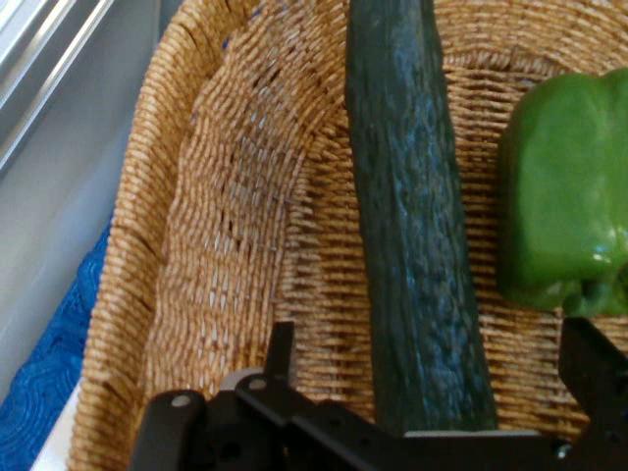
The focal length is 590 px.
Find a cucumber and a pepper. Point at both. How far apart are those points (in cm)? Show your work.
Cucumber: pixel (430, 370), depth ≈ 17.7 cm
Pepper: pixel (563, 144), depth ≈ 19.1 cm
Gap across the image ≈ 8.3 cm
Depth gap = 19.1 - 17.7 = 1.4 cm
Distance = √(gap across the image² + depth gap²) = √(8.3² + 1.4²) = 8.4 cm
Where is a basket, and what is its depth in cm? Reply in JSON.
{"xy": [234, 239], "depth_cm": 22.9}
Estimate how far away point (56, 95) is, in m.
0.362
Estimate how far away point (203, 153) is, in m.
0.214
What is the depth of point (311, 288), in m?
0.237
